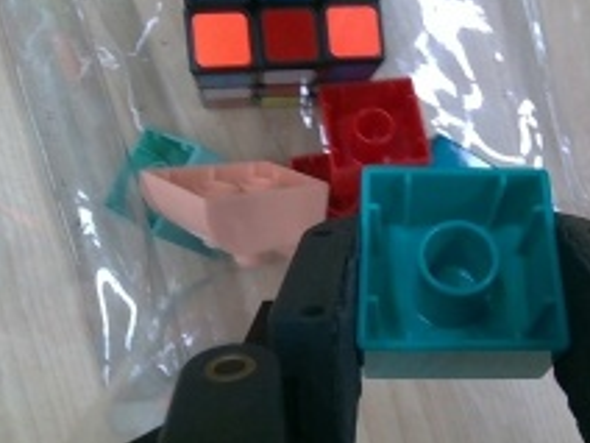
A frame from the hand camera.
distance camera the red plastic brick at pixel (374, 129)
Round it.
approx. 20 cm

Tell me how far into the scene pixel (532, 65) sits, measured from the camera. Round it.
approx. 24 cm

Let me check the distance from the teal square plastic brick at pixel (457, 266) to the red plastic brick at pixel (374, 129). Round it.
approx. 11 cm

